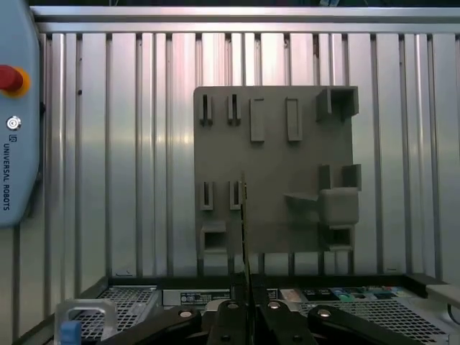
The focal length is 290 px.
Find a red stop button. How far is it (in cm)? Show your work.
Position in the image: (11, 80)
Edge pixels: (11, 67), (11, 91)
Size in pixels = 91 − 67 = 24 px
Actual size ≈ 2.7 cm
Depth = focal length × actual size ÷ size in pixels = 290 × 2.7 ÷ 24 = 32.6 cm
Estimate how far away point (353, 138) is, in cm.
38.0
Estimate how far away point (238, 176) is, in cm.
36.7
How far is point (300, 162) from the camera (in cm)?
36.9
